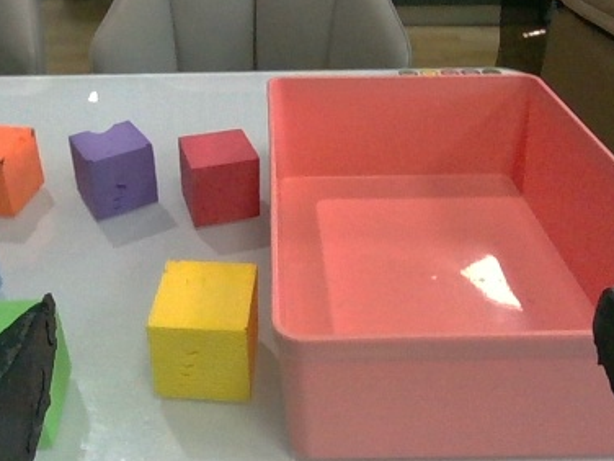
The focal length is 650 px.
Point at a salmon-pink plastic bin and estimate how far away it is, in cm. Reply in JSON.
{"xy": [453, 221], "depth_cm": 56.5}
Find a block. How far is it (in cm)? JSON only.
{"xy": [203, 313], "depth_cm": 38.8}
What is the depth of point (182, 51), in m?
1.07
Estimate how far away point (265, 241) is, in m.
0.56
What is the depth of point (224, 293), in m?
0.40
